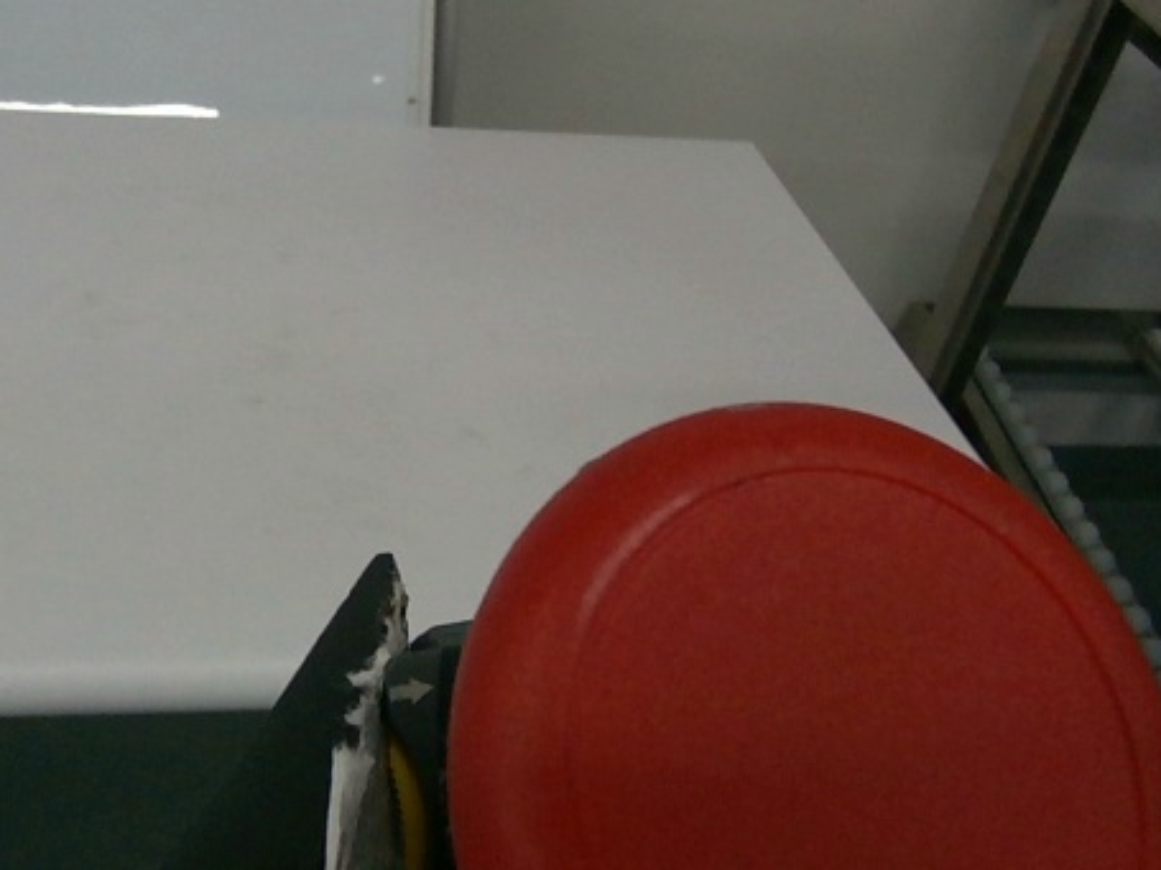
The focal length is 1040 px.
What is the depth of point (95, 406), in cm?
48.9
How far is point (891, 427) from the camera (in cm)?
6.7
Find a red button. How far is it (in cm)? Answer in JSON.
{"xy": [820, 682], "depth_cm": 6.0}
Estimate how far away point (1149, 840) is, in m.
0.061
